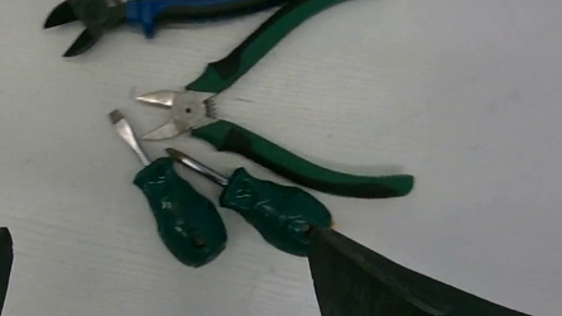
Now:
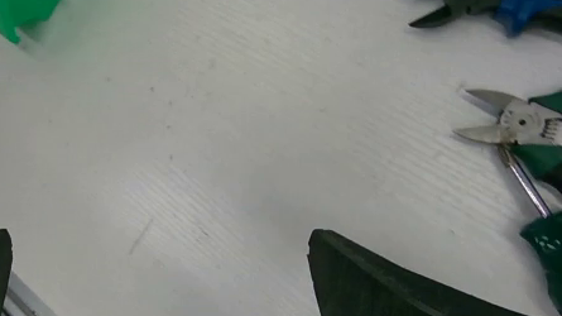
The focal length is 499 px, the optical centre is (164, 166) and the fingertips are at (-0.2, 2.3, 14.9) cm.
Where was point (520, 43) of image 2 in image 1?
[160, 39]
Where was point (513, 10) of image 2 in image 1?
[138, 18]
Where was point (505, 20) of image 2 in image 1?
[137, 26]
